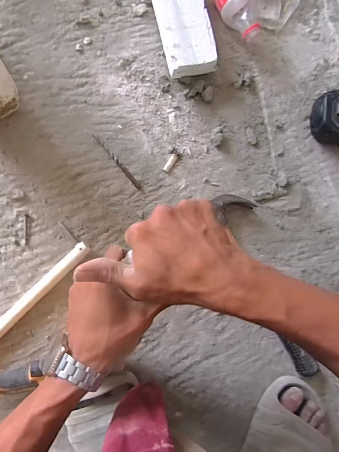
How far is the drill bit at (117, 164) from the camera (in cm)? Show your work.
Opposite edges: (93, 135), (142, 191)
Physical span ≈ 12.2 cm
Span in the image = √((142 − 93)² + (191 − 135)²) = 74 px
Focal length ≈ 310 px
Depth = focal length × physical span / span in the image = 310 × 12.2 / 74 = 51.1 cm
